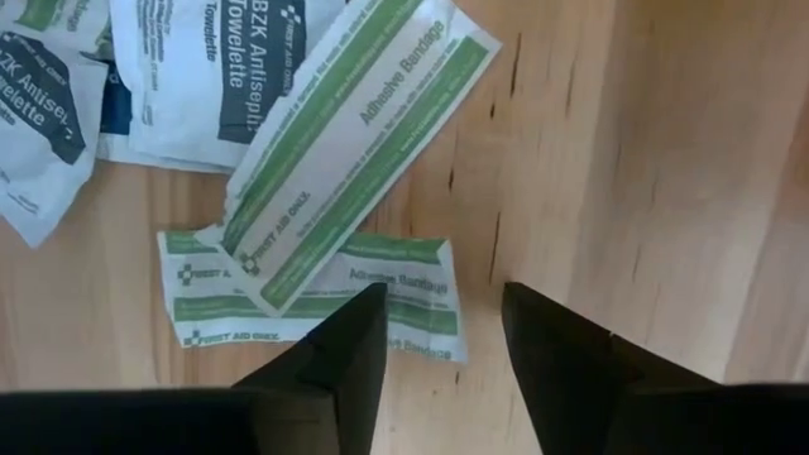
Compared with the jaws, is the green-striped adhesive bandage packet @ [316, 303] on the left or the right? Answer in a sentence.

In the photo, the green-striped adhesive bandage packet @ [316, 303] is found to the left of the gripper.

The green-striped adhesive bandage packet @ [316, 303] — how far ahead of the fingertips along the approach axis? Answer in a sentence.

The forward distance from the fingertips along the gripper's axis to the green-striped adhesive bandage packet @ [316, 303] is 0.2 inches.

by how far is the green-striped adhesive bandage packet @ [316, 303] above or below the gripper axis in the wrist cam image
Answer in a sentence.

Viewed through the wrist-mounted camera, the green-striped adhesive bandage packet @ [316, 303] is displaced vertically from the gripper's boresight by 0.2 inches down.

